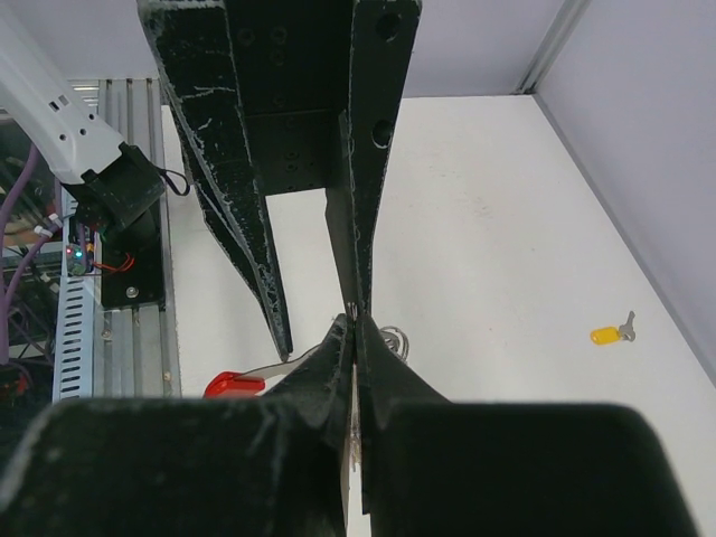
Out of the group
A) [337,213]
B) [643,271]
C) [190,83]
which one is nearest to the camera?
[190,83]

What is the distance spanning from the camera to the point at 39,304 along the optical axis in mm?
945

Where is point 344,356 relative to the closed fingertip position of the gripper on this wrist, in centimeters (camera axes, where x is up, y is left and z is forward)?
(-0.3, 0.2, -4.5)

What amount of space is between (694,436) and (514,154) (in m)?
0.505

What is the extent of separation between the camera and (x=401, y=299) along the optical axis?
0.590 m

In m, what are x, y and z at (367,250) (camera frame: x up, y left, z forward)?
(0.008, -0.003, 0.160)

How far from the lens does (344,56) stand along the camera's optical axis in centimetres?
13.6

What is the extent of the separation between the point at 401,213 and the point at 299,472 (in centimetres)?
63.8

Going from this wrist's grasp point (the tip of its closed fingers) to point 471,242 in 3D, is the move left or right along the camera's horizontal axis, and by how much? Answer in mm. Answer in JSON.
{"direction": "right", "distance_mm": 171}

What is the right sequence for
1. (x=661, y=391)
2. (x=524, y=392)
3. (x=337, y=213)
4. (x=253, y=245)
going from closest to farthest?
(x=253, y=245), (x=337, y=213), (x=524, y=392), (x=661, y=391)

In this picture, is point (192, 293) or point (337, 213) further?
point (192, 293)

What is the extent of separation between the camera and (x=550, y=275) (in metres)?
0.658

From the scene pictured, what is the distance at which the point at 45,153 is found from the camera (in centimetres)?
41.2

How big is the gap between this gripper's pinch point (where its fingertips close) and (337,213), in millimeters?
49

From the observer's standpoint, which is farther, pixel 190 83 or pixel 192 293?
pixel 192 293

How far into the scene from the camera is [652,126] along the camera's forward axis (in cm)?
67.8

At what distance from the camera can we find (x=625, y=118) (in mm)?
719

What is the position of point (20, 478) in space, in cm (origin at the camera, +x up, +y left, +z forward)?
(-1.5, 2.4, 3.1)

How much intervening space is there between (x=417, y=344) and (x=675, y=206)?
46.4 cm

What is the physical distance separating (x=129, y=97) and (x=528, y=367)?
0.722 metres

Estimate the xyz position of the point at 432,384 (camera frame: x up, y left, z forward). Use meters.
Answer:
(-0.139, -0.090, 0.539)

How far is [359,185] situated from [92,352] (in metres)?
0.466

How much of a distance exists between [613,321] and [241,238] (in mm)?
646

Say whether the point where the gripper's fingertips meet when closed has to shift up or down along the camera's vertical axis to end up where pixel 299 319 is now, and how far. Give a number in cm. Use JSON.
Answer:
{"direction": "down", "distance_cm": 4.3}

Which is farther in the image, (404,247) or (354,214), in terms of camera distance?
(404,247)

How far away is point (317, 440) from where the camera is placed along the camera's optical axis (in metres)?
0.045

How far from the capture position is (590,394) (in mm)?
571
